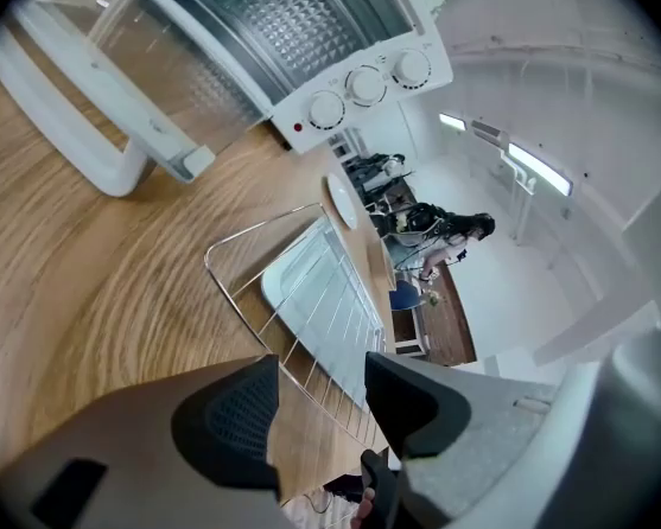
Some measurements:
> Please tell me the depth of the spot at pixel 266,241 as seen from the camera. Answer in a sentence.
I'd estimate 6.7 inches.
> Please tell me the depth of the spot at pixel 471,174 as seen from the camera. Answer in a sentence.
I'd estimate 138.0 inches.
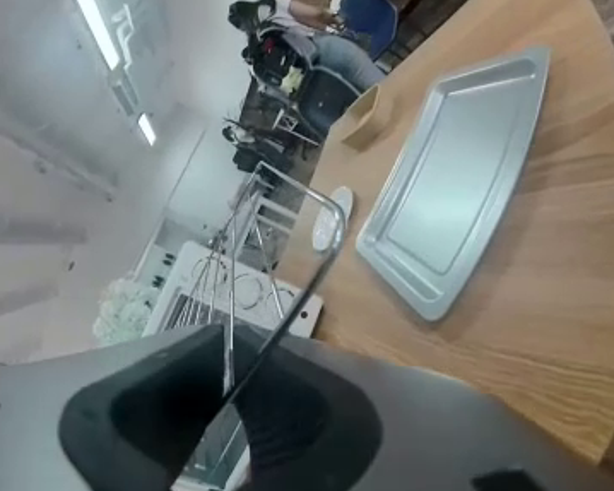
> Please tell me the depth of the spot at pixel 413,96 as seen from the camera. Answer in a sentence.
I'd estimate 17.8 inches.
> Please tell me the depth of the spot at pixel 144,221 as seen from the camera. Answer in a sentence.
I'd estimate 194.6 inches.
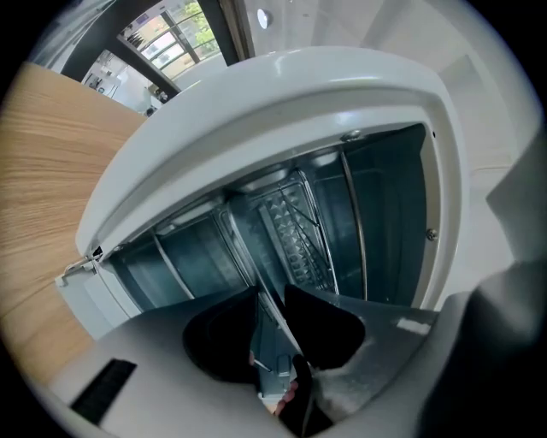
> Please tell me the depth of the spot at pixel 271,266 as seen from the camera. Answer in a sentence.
I'd estimate 10.6 inches.
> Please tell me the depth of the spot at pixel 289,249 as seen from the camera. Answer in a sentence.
I'd estimate 10.4 inches.
